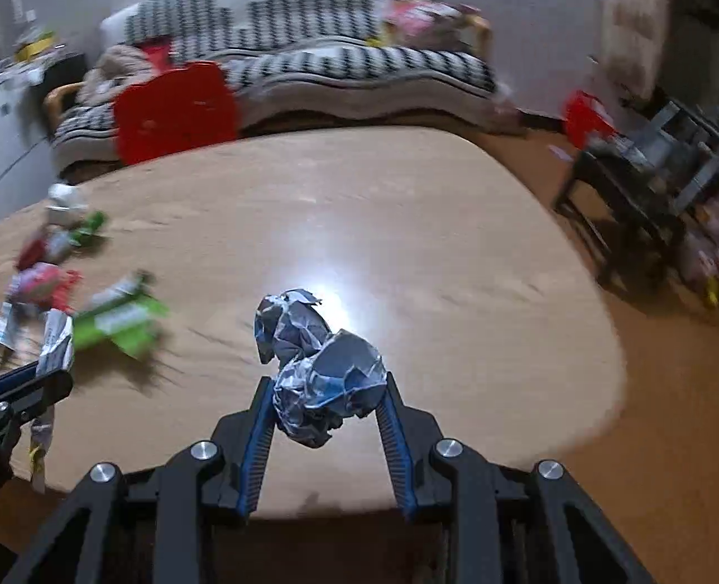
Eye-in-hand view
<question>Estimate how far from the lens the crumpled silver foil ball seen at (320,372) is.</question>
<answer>roughly 0.102 m</answer>
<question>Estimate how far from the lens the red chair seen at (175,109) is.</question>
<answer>roughly 0.711 m</answer>
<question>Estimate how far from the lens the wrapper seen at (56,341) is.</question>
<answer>roughly 0.140 m</answer>
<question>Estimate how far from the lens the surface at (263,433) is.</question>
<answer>roughly 0.090 m</answer>
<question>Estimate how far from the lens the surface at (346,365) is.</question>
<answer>roughly 0.105 m</answer>
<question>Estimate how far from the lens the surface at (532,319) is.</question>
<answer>roughly 0.267 m</answer>
